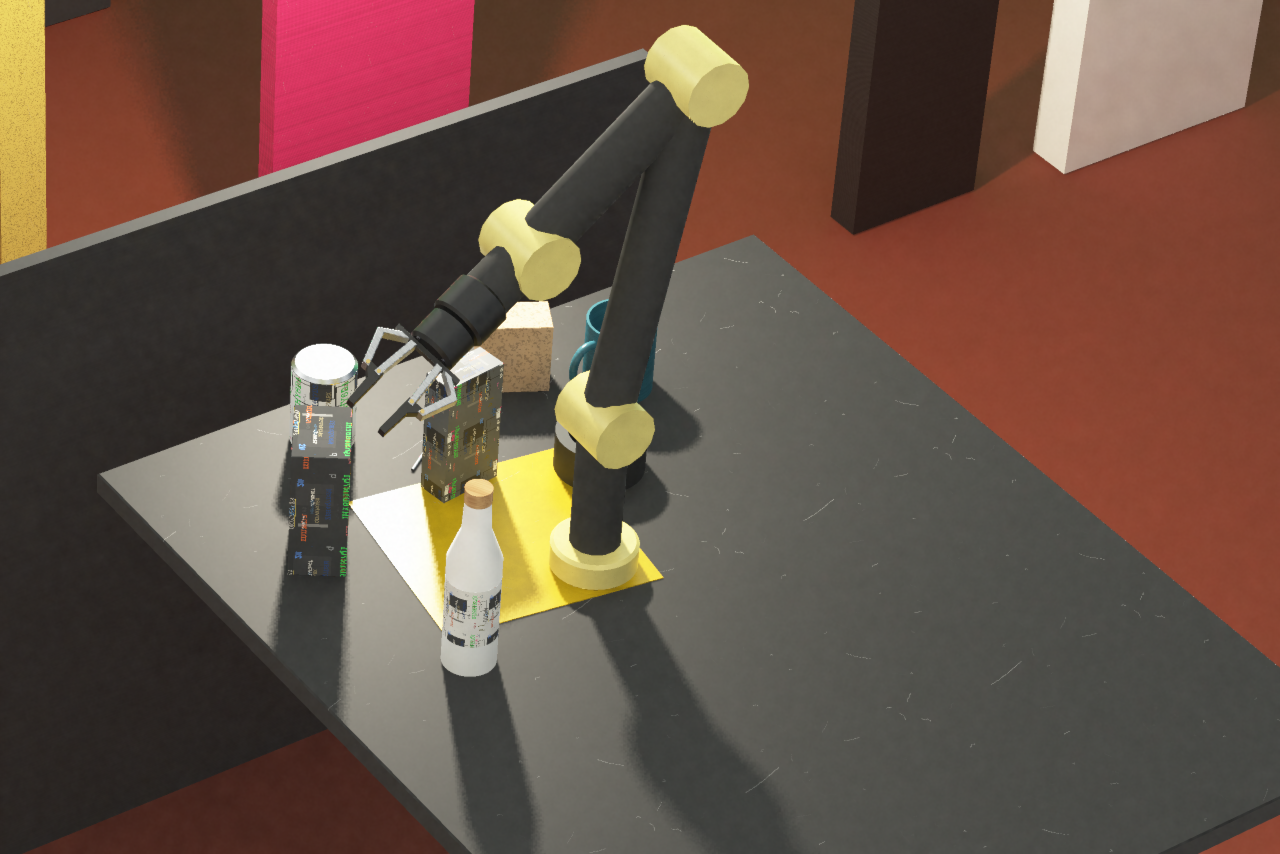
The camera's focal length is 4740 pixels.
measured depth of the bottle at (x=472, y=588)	4.95m
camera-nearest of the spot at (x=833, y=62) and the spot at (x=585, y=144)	The spot at (x=585, y=144)
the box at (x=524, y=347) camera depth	5.39m
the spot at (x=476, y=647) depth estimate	5.00m
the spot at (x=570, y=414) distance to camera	5.05m
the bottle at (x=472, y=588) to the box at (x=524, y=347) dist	0.51m
